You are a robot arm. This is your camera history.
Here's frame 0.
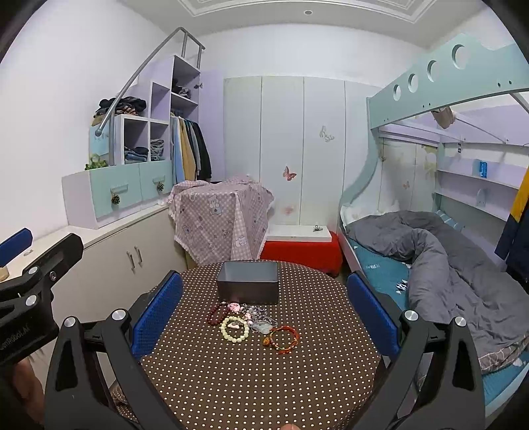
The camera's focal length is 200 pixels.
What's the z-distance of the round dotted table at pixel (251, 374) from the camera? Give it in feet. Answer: Close to 0.9 feet.
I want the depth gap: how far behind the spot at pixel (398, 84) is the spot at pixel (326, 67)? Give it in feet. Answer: by 2.0 feet
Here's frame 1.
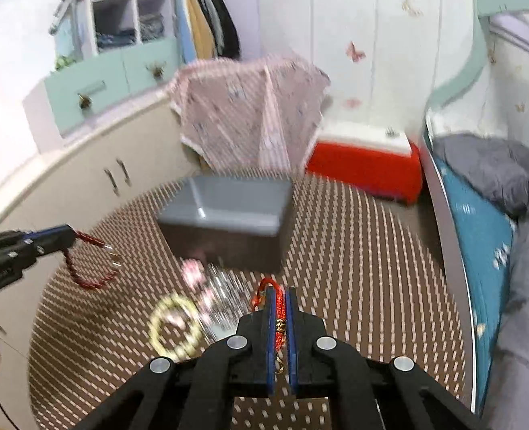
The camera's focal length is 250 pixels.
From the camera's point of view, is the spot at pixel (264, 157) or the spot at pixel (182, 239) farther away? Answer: My answer is the spot at pixel (264, 157).
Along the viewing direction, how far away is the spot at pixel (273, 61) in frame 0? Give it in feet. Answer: Estimated at 5.2 feet.
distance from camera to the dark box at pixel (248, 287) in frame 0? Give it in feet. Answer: The depth is 1.5 feet.
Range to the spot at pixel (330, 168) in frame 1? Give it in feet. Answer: The spot at pixel (330, 168) in frame 1 sits about 4.7 feet away.
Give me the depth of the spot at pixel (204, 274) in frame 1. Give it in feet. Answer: Somewhere near 0.9 feet.
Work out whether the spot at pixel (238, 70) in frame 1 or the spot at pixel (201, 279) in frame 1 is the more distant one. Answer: The spot at pixel (238, 70) in frame 1 is the more distant one.
